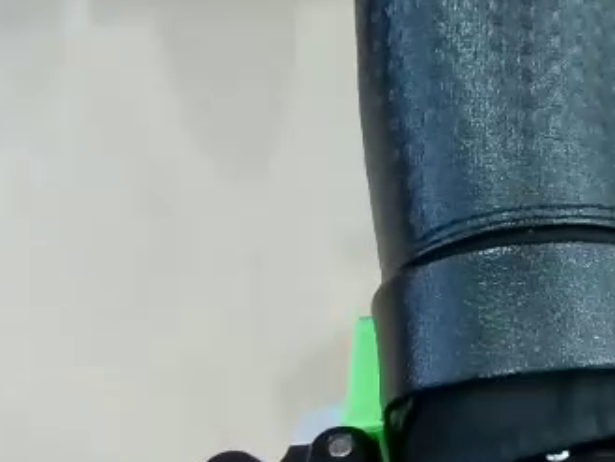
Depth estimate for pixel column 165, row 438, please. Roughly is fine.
Approximately 35 cm.
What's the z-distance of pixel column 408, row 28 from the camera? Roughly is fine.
11 cm, roughly.
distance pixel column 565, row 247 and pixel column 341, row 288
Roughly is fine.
Just about 25 cm.
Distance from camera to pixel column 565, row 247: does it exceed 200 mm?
Nope.
